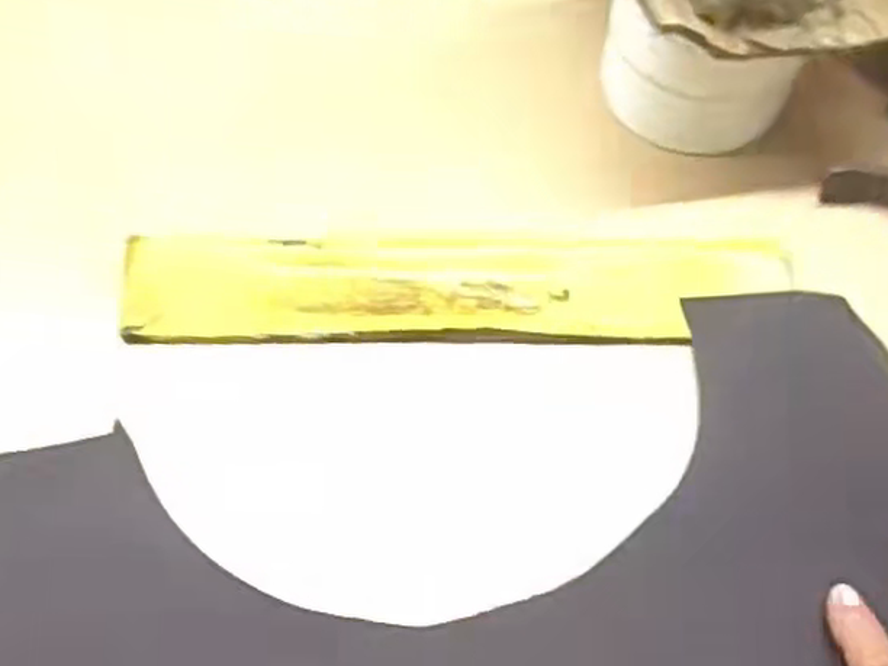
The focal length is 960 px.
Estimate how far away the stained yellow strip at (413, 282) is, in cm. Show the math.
Endpoints: (120, 286), (786, 290)
Actual span ≈ 27.4 cm
Span in pixels = √((786 − 120)² + (290 − 286)²) = 666 px
Depth = focal length × actual span ÷ span in pixels = 960 × 27.4 ÷ 666 = 39.5 cm
